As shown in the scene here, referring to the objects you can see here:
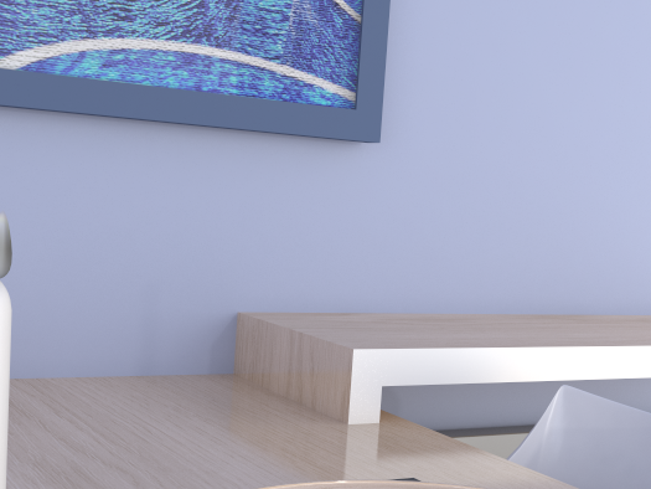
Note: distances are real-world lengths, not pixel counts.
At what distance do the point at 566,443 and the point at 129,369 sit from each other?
2.67 feet

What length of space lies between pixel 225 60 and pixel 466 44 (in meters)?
0.60

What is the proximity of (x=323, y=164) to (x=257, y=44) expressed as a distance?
295 mm

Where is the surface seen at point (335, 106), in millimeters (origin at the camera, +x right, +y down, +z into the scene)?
(20, -271, 2157)

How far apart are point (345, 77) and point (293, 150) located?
0.18 metres

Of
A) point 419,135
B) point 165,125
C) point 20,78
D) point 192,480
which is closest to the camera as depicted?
point 192,480

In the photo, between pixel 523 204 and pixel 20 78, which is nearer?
pixel 20 78

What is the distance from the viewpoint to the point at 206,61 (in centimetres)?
202

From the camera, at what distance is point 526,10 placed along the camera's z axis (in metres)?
2.44

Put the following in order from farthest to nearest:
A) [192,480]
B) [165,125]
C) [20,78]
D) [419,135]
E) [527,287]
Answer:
[527,287] → [419,135] → [165,125] → [20,78] → [192,480]

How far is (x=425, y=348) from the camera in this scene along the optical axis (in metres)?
1.83

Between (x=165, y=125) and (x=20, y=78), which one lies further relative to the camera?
(x=165, y=125)

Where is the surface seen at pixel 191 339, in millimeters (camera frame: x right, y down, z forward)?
(-257, 182, 2125)

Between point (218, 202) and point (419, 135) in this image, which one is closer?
point (218, 202)

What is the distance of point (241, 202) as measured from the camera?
215cm

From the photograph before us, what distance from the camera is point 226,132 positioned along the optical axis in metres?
2.13

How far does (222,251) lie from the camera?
7.02 ft

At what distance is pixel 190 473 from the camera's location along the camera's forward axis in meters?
1.41

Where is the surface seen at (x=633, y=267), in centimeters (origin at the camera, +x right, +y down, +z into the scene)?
(75, 6, 266)

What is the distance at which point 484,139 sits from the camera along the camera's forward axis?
7.92 ft

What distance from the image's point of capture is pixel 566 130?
2.52 meters

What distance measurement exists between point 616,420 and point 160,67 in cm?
100

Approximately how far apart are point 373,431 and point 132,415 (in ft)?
1.25
